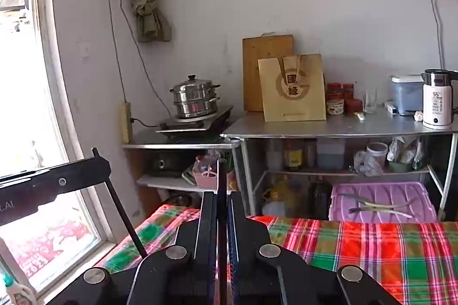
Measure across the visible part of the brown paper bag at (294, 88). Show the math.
Actual size ~ 30.7 cm
Endpoints: (261, 91), (324, 86)
Size in pixels = sqrt((324 - 261)**2 + (91 - 86)**2) = 63 px
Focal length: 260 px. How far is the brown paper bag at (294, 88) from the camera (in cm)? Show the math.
Depth = focal length * actual size / size in pixels = 260 * 30.7 / 63 = 126.7 cm
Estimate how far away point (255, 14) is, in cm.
143.7
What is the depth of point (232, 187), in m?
1.298
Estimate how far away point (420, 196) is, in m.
1.004
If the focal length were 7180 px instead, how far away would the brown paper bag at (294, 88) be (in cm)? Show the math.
Depth = focal length * actual size / size in pixels = 7180 * 30.7 / 63 = 3498.8 cm
